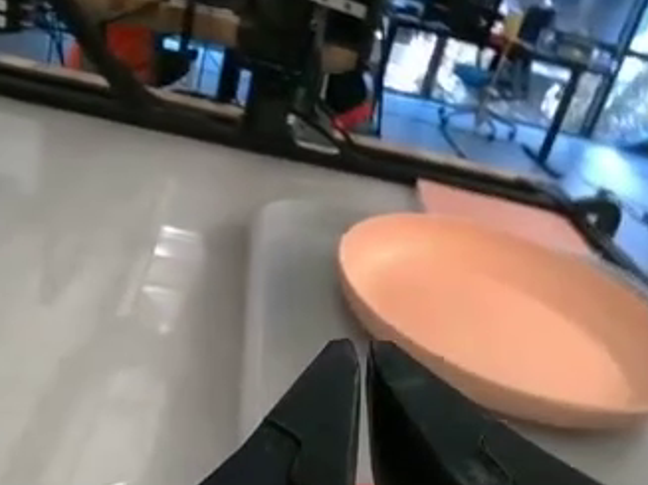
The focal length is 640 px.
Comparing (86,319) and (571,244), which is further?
(571,244)

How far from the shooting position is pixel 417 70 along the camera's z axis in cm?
328.7

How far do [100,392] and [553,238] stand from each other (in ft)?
1.521

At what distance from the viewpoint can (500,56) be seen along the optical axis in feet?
9.953

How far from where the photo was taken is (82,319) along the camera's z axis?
1.170 feet

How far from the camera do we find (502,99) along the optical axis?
129.42 inches

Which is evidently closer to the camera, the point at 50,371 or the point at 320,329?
the point at 50,371

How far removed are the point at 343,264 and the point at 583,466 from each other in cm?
18.2

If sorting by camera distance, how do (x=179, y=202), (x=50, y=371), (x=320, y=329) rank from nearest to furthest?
(x=50, y=371) → (x=320, y=329) → (x=179, y=202)

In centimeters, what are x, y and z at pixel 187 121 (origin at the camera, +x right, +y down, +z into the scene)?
(-13.3, -11.7, 64.3)

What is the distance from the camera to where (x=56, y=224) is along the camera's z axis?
43.8 cm

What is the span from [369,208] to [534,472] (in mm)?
540

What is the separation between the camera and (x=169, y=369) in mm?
339

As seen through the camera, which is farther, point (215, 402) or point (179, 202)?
point (179, 202)

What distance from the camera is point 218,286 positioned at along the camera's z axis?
42.0 centimetres

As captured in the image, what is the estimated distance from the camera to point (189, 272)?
16.77 inches

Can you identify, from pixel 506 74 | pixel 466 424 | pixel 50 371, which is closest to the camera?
pixel 466 424

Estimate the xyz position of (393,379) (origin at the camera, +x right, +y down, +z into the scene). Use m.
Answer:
(0.010, 0.019, 0.089)

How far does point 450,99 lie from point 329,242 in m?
2.978

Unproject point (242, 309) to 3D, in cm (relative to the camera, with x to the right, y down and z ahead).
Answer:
(-5.0, 4.2, 40.2)

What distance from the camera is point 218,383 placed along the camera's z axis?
338mm

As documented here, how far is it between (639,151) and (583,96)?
0.498 metres

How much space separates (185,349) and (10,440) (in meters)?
0.102
